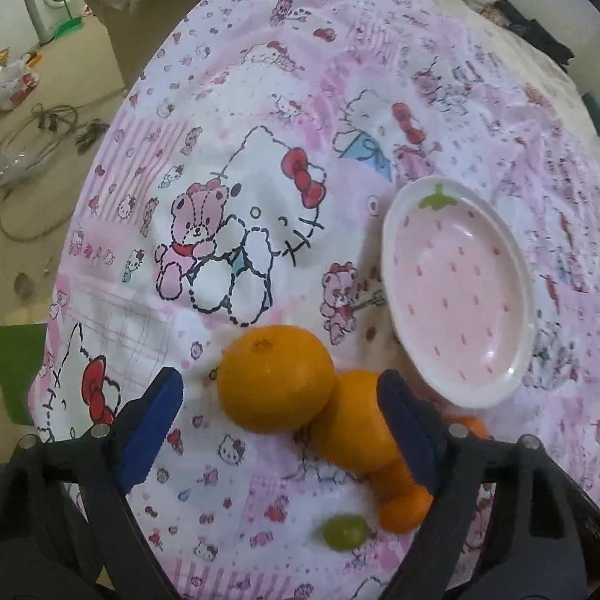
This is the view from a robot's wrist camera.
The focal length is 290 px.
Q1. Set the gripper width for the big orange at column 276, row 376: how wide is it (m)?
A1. Approximately 0.06m.

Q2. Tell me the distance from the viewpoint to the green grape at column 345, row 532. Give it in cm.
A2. Approximately 13cm.

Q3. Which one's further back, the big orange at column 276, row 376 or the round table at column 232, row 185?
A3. The round table.

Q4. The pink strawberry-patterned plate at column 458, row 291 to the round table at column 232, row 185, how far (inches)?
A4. Approximately 8in.

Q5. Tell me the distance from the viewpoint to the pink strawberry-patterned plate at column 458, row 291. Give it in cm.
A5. Approximately 22cm.

